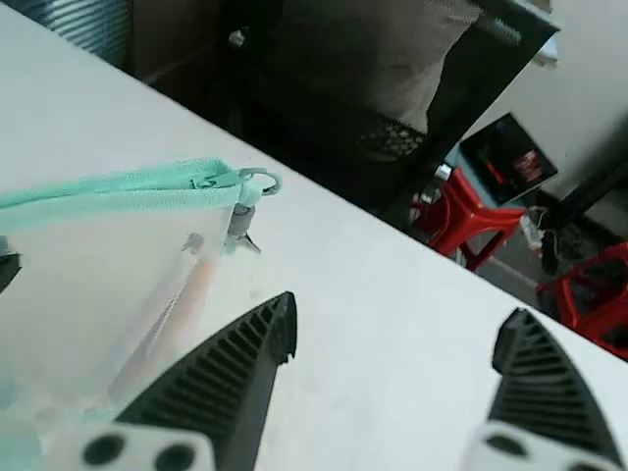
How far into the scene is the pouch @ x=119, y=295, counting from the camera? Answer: about 37.5 cm
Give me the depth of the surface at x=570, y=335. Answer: about 60.4 cm
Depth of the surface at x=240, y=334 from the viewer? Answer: about 10.9 cm
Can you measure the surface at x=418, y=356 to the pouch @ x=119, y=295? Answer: about 30.1 cm
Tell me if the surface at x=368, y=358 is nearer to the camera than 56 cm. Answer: yep
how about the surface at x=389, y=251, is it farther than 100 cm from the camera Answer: nope
